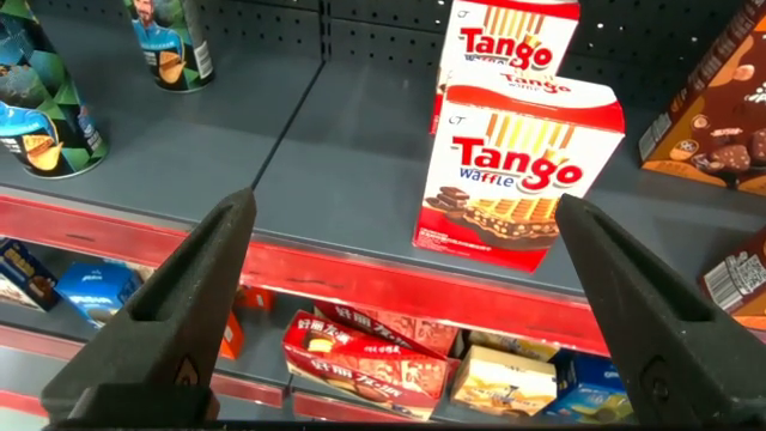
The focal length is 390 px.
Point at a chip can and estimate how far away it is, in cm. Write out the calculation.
Pixel: (163, 18)
Edge pixels: (143, 51), (201, 29)
Size in the image = √((201 − 143)² + (51 − 29)²) = 62 px
Actual size ≈ 6.3 cm
Depth = focal length × actual size ÷ size in the image = 390 × 6.3 ÷ 62 = 39.6 cm
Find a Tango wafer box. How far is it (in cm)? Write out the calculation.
Pixel: (530, 133)
Edge pixels: (434, 149), (592, 184)
Size in the image = √((592 − 434)² + (184 − 149)²) = 162 px
Actual size ≈ 9.8 cm
Depth = focal length × actual size ÷ size in the image = 390 × 9.8 ÷ 162 = 23.6 cm
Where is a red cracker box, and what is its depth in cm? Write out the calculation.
Pixel: (344, 358)
Edge pixels: (284, 339), (441, 393)
Size in the image = √((441 − 284)² + (393 − 339)²) = 166 px
Actual size ≈ 24.7 cm
Depth = focal length × actual size ÷ size in the image = 390 × 24.7 ÷ 166 = 58.0 cm
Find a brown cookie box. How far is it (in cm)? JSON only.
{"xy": [703, 143], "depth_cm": 37.5}
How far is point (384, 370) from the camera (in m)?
0.578
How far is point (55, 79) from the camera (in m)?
0.312
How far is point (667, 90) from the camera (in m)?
0.476
